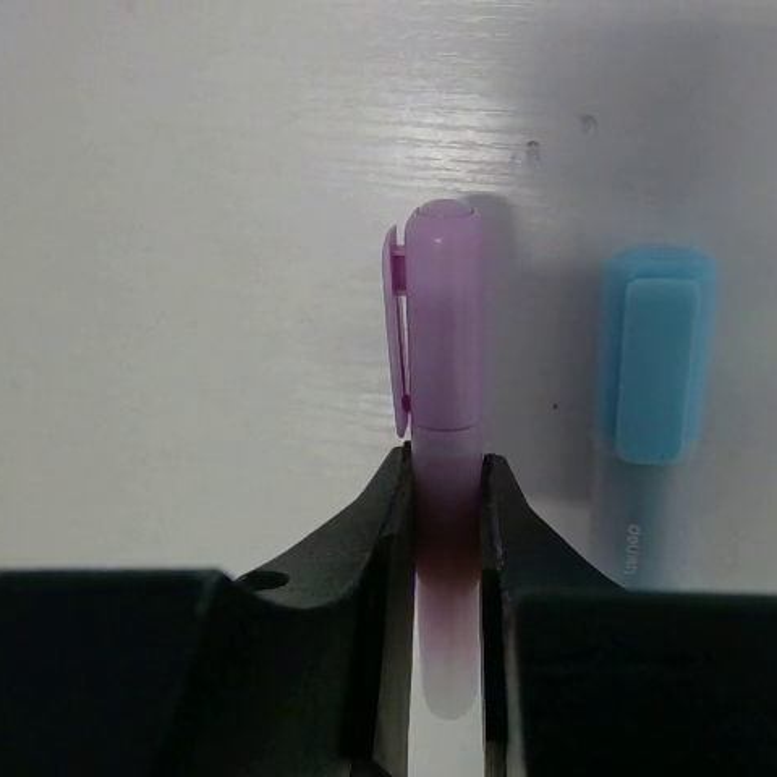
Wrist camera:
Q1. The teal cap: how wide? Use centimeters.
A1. 2.3

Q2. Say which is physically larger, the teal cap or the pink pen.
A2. pink pen

